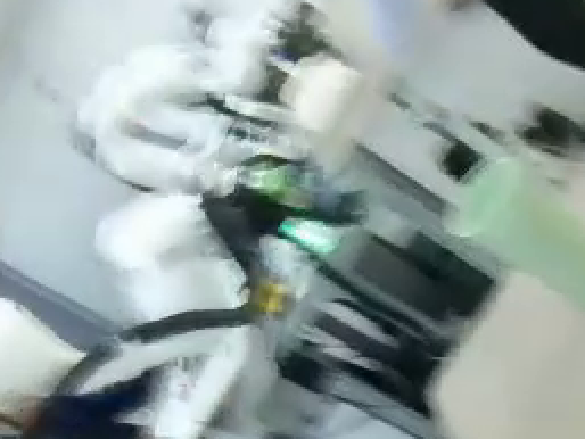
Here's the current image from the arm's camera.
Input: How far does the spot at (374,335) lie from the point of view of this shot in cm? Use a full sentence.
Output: The depth at the spot at (374,335) is 229 centimeters.
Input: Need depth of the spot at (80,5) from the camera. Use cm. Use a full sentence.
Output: The spot at (80,5) has a depth from the camera of 493 centimeters.
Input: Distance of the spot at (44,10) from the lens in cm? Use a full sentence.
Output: From where the picture was taken, the spot at (44,10) is about 487 centimeters away.
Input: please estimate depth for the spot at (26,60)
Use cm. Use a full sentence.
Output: The distance from the camera to the spot at (26,60) is 492 centimeters.
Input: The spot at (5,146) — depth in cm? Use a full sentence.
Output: The z-distance from the camera to the spot at (5,146) is 502 centimeters.
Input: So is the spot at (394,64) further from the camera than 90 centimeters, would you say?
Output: yes
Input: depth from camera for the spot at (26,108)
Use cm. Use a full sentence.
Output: Along the camera's viewing axis, the spot at (26,108) is 499 centimeters out.
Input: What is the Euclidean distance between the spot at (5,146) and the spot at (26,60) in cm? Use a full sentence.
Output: The real-world distance between the spot at (5,146) and the spot at (26,60) is approximately 54 centimeters.
